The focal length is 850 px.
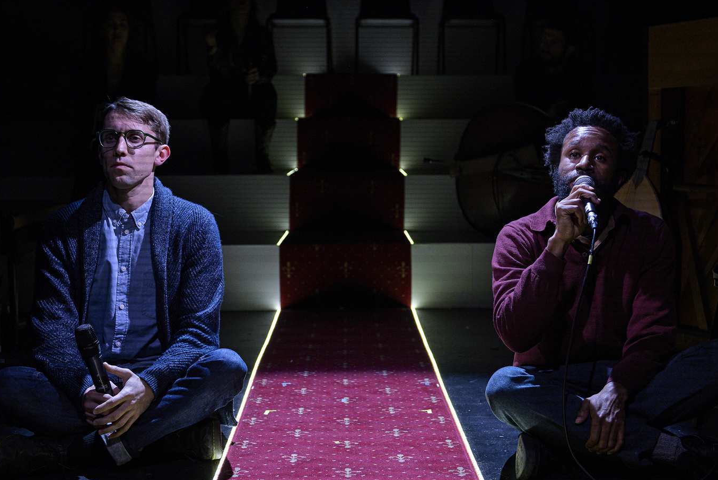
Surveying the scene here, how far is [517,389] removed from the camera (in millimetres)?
2067

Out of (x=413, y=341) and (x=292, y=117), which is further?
(x=292, y=117)

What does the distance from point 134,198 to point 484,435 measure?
119cm

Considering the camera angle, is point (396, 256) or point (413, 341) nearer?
point (413, 341)

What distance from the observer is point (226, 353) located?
2.17 m

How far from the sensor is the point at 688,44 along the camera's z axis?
10.0 feet

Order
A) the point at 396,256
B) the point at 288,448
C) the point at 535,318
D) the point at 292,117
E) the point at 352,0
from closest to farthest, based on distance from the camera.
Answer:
the point at 535,318
the point at 288,448
the point at 396,256
the point at 292,117
the point at 352,0

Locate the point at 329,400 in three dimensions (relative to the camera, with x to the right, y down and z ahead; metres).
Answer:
(-0.10, 0.53, 2.79)

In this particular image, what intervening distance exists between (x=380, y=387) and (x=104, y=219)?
1158 mm

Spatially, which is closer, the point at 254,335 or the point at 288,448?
the point at 288,448

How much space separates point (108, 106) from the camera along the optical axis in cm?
224

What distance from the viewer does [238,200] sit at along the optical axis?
4669 mm

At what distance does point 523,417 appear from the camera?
2.06 m

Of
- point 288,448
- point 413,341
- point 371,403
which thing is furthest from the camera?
point 413,341

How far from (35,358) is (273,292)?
6.82 feet

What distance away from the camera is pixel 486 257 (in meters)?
4.24

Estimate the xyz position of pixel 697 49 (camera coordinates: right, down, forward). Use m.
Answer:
(1.21, -0.68, 3.02)

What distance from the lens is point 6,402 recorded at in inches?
84.1

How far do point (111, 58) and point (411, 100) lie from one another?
1.88 meters

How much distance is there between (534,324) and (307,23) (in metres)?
4.17

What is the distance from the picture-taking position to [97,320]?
2211 millimetres

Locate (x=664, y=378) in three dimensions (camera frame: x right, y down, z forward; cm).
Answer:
(72, 32, 199)

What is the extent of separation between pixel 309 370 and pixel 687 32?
1.84m
